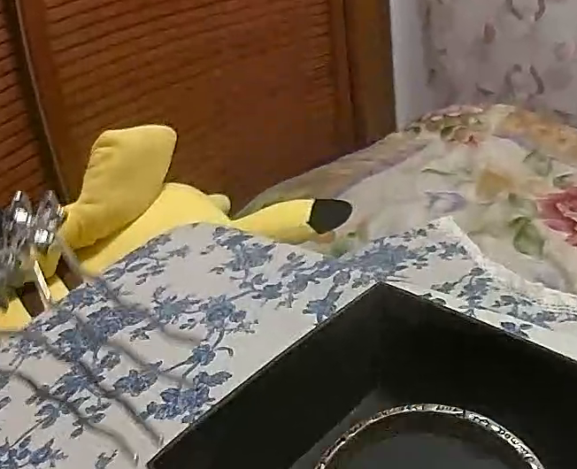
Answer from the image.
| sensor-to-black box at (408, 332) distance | 226 millimeters. |
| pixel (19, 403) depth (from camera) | 311 millimeters. |
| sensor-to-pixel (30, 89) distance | 811 millimeters. |
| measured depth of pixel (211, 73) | 1032 millimeters. |
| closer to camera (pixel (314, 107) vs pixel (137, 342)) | Pixel (137, 342). |
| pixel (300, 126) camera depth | 1241 millimeters. |
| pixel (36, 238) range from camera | 160 millimeters. |
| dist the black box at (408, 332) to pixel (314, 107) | 1085 millimeters. |
